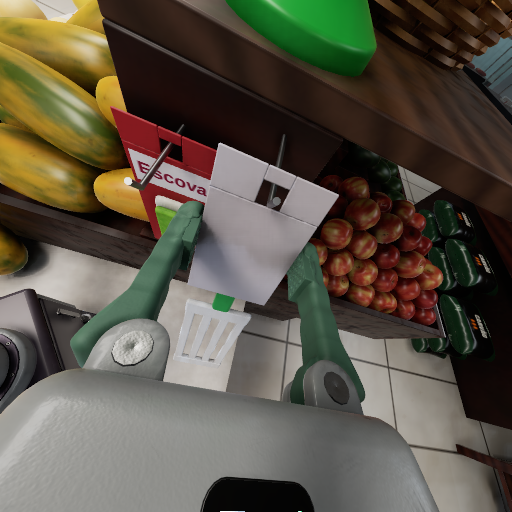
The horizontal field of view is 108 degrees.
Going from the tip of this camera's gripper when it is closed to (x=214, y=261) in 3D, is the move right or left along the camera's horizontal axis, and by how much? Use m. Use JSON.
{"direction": "left", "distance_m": 0.026}

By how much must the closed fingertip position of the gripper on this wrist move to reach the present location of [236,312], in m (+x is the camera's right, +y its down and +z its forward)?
(-0.015, 0.068, 0.049)

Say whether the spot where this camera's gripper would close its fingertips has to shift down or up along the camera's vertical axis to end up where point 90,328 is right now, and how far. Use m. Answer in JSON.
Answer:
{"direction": "down", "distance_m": 0.031}

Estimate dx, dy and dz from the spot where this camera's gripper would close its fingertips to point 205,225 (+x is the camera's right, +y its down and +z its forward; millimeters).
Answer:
(-28, -8, -17)

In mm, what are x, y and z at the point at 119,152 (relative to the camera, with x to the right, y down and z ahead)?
(-253, -192, 341)

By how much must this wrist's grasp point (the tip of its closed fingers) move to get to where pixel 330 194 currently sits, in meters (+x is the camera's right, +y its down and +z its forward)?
(0.046, -0.023, -0.032)

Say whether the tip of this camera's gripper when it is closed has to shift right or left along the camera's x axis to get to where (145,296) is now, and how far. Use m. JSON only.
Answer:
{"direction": "left", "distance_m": 0.034}

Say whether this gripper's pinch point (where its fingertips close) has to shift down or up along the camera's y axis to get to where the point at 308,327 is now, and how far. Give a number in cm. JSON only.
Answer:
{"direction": "down", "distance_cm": 4.7}

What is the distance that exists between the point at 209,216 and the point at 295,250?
6.1 centimetres

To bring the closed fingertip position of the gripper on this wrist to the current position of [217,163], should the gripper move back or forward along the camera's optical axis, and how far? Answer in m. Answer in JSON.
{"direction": "back", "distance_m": 0.040}

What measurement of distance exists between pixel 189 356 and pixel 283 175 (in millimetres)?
256

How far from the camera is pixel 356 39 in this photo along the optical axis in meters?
0.107

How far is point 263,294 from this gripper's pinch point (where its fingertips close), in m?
0.051

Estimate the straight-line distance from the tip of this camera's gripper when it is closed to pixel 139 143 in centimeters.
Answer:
10.8

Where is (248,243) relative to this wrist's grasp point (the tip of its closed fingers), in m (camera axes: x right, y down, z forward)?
(0.000, 0.003, -0.010)

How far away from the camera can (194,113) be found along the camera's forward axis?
134 mm

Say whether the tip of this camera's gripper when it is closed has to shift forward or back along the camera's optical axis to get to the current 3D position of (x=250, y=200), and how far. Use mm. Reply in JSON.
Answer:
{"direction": "back", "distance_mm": 28}

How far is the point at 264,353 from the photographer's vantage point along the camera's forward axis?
1.222m

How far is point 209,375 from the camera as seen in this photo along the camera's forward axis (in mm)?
499

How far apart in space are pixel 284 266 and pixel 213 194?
70mm
